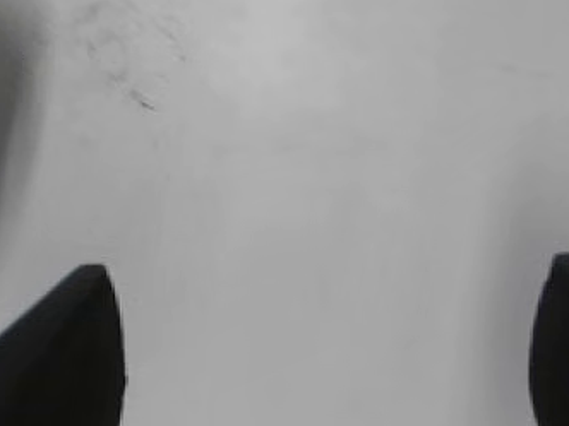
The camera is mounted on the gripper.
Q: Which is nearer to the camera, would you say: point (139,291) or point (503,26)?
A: It's point (503,26).
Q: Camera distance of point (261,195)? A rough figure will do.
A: Roughly 13in from the viewpoint.
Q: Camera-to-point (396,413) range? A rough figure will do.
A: 13in or so.
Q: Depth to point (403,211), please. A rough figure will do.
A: Point (403,211) sits about 13in away.
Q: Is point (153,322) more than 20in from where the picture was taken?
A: No
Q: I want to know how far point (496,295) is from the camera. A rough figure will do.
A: I'd estimate 13in.
